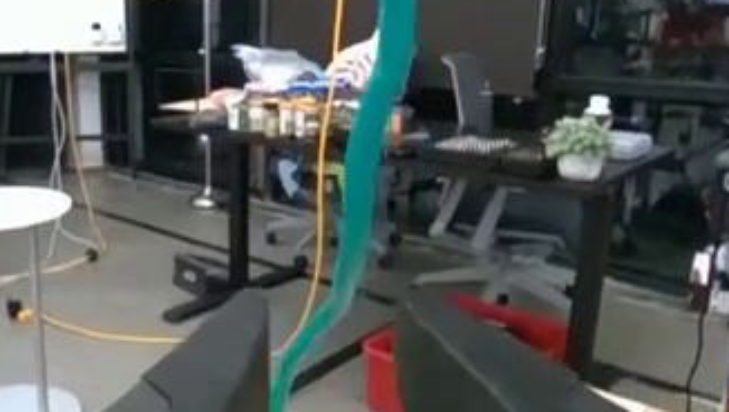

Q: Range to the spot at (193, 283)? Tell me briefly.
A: The spot at (193, 283) sits 2.99 metres from the camera.
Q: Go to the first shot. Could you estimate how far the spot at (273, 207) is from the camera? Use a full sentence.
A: The camera is separated from the spot at (273, 207) by 4.00 metres.
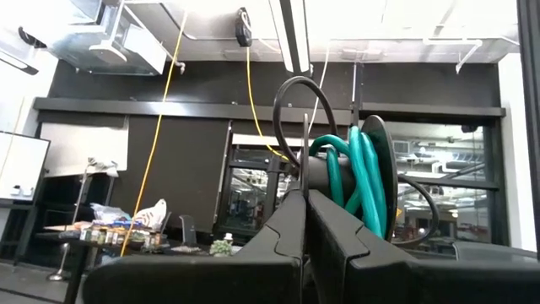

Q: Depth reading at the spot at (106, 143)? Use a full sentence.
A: The spot at (106, 143) appears at a camera distance of 3.67 metres.
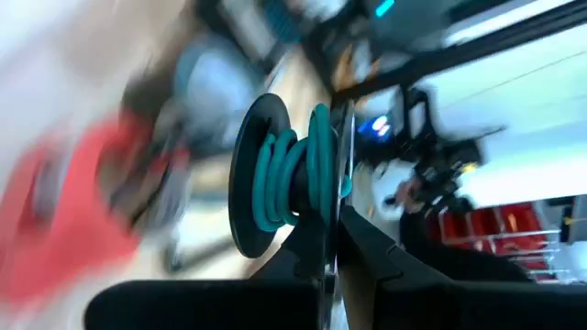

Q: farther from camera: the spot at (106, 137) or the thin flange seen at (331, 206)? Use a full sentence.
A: Of the spot at (106, 137) and the thin flange seen at (331, 206), the more remote from the camera is the spot at (106, 137).
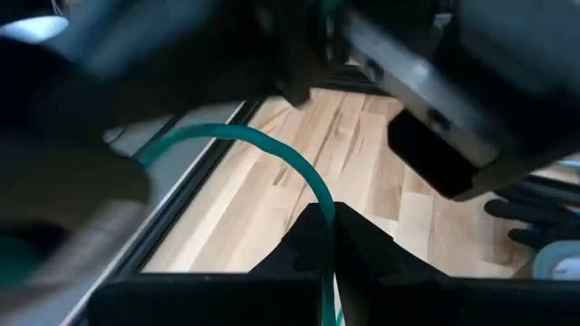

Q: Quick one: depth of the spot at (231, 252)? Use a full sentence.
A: The spot at (231, 252) appears at a camera distance of 0.35 metres.
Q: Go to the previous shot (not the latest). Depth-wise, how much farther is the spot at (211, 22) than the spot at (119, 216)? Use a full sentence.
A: Along the optical axis, the spot at (211, 22) is offset behind the spot at (119, 216) by 0.21 metres.
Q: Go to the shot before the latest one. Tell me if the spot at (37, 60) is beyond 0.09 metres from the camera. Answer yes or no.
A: yes
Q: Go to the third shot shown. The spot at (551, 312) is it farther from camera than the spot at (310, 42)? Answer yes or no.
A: no
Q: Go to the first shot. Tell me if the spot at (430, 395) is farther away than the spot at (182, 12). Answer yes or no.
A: no
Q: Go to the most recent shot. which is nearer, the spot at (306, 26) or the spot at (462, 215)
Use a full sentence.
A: Between the spot at (306, 26) and the spot at (462, 215), the lens is nearest to the spot at (306, 26).
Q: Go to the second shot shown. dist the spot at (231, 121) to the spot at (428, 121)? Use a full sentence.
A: The vector from the spot at (231, 121) to the spot at (428, 121) has a length of 2.57 metres.
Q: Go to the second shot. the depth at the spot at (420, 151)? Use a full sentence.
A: The range from the camera to the spot at (420, 151) is 3.51 metres.
